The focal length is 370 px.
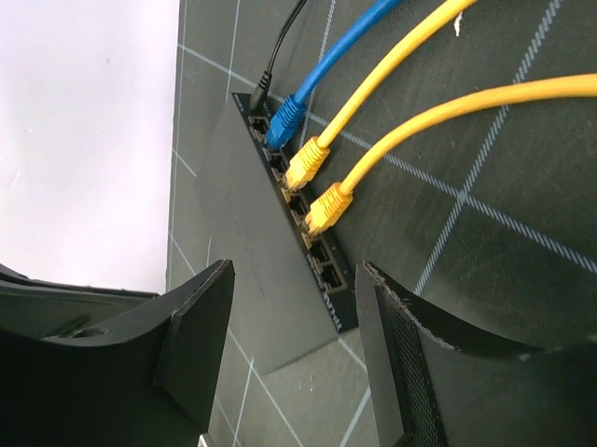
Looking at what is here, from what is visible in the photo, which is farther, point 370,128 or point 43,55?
point 43,55

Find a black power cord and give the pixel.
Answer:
(267,74)

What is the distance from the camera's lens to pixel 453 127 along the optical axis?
0.455 feet

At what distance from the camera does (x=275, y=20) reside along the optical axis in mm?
221

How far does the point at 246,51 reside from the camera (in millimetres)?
253

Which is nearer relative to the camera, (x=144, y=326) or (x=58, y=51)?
(x=144, y=326)

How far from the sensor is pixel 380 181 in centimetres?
17.2

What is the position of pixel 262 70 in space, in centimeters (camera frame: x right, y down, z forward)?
(-2.5, -10.1, 24.0)

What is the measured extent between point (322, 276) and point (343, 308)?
0.019 m

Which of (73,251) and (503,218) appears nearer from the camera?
(503,218)

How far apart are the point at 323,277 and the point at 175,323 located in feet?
0.352

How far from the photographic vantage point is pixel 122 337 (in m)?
0.067

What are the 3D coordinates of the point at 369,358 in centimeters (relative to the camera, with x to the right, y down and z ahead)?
(2.4, 4.6, 12.3)

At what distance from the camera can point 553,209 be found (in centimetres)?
11.5

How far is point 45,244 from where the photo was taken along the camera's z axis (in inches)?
17.20

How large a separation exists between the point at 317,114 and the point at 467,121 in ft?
0.289

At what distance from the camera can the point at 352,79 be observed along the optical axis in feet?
0.583

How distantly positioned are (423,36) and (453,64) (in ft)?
0.051
